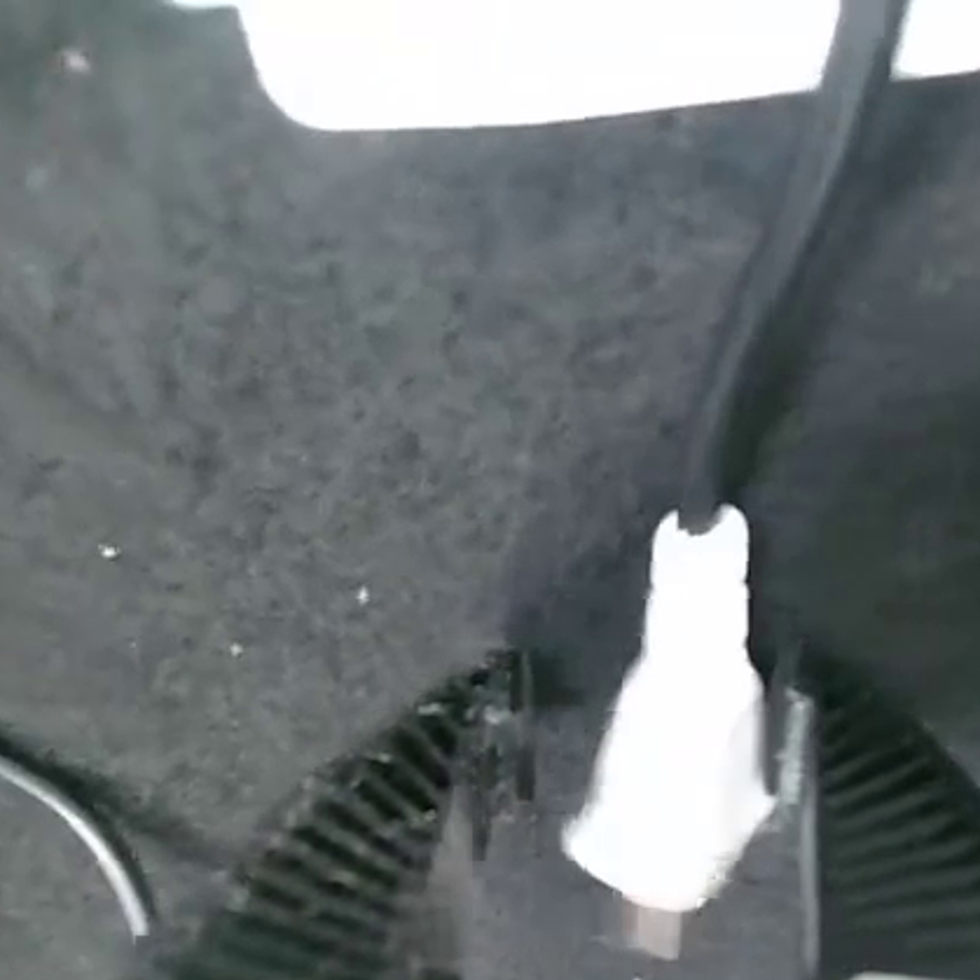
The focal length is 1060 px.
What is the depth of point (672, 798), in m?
0.114
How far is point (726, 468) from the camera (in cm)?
10.1
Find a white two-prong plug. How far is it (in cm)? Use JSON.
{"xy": [681, 723], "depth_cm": 11.2}
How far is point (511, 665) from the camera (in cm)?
11.4
